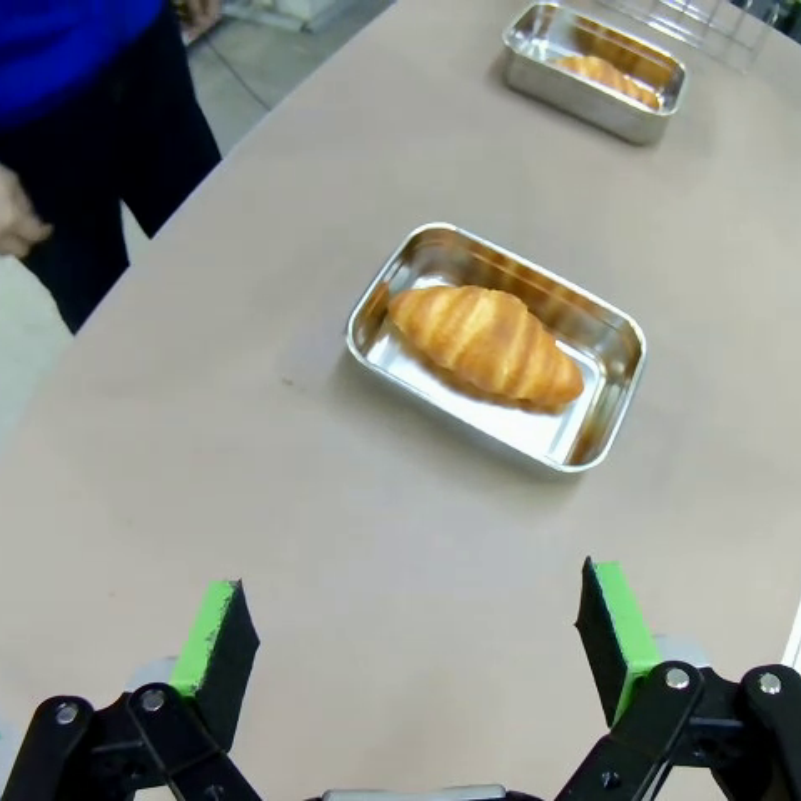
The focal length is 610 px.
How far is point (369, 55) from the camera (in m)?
0.56
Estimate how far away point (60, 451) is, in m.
0.39
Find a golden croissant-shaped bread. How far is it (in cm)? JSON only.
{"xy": [478, 332], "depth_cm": 40.3}
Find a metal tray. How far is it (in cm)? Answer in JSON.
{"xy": [571, 441], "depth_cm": 42.0}
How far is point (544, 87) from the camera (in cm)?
52.8
